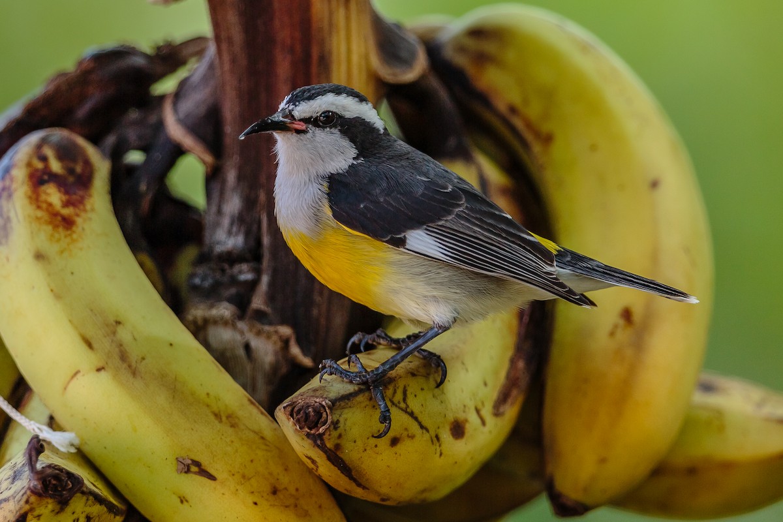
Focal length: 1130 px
### Grasp planning: width of the banana located at (602,220)? No need to be exact. Reply in plain English.
Width-wise, the banana located at (602,220) comes in at 4 centimetres.

### Distance of the bird from the lens? No need to be exact. Reply in plain English.
In this image, the depth of the bird is roughly 25 centimetres.

### The bird — real length? No need to be exact. Reply in plain English.
In the real world, the longest dimension of the bird is about 11 centimetres.

### Give the depth of the banana located at (602,220) relative to the camera. No need to be exact. Reply in plain English.
The depth of the banana located at (602,220) is 28 centimetres.

